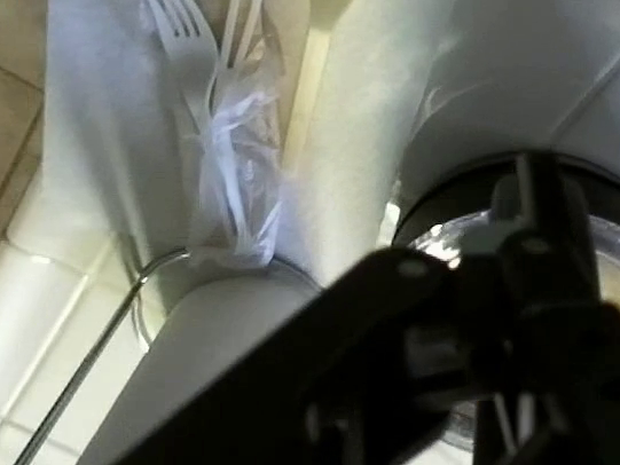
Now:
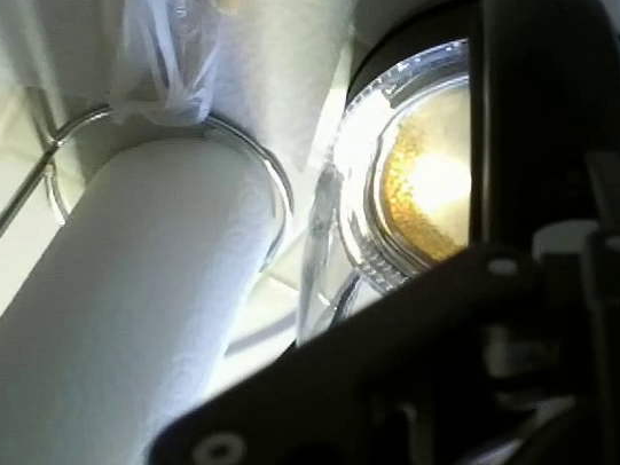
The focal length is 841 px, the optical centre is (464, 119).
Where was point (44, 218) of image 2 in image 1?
[131, 345]
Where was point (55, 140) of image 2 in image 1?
[141, 276]
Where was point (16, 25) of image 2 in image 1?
[111, 184]
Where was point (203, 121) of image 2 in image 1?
[267, 264]
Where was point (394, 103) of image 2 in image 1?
hidden
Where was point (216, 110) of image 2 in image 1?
[278, 254]
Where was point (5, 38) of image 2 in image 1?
[102, 194]
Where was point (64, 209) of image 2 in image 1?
[148, 336]
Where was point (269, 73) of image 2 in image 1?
[324, 225]
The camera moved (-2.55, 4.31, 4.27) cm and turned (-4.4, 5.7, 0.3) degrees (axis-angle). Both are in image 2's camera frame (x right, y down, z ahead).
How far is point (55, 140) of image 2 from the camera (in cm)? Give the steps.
In image 1: (141, 276)
Lens distortion: small
With the camera's turn undone = (141, 276) rotated by (4.4, -5.7, -0.3) degrees = (46, 217)
Disparity in y = 217 − 140 = 77 px
Pixels from centre = 217 − 119 = 98 px
Depth = (focal length × move down − pixels from centre × move ahead) / disparity = (841 × 4.31 − 98 × 4.27) / 77 = (3624.71 − 418.46) / 77 = 3206.25 / 77 = 41.6 cm
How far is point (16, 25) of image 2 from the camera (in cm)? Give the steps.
In image 1: (111, 184)
Lens distortion: small
With the camera's turn undone = (111, 184) rotated by (4.4, -5.7, -0.3) degrees = (9, 123)
Disparity in y = 123 − 25 = 98 px
Pixels from centre = 123 − 119 = 4 px
Depth = (focal length × move down − pixels from centre × move ahead) / disparity = (841 × 4.31 − 4 × 4.27) / 98 = (3624.71 − 17.08) / 98 = 3607.63 / 98 = 36.8 cm
